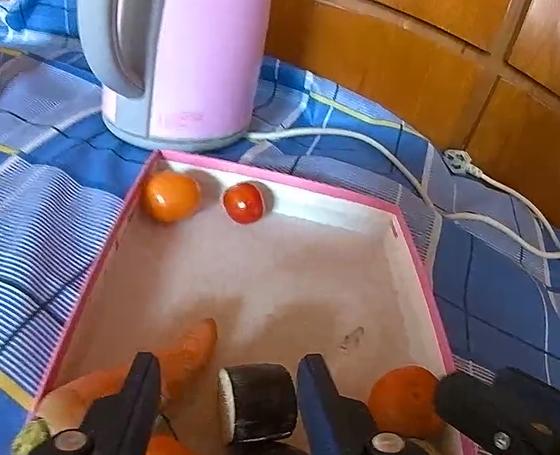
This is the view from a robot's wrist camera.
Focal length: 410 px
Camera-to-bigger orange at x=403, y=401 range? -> 6.6 in.
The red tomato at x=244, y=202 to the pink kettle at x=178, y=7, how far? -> 5.9 in.
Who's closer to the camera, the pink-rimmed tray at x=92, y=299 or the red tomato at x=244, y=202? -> The pink-rimmed tray.
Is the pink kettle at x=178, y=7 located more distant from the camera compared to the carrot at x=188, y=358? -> Yes.
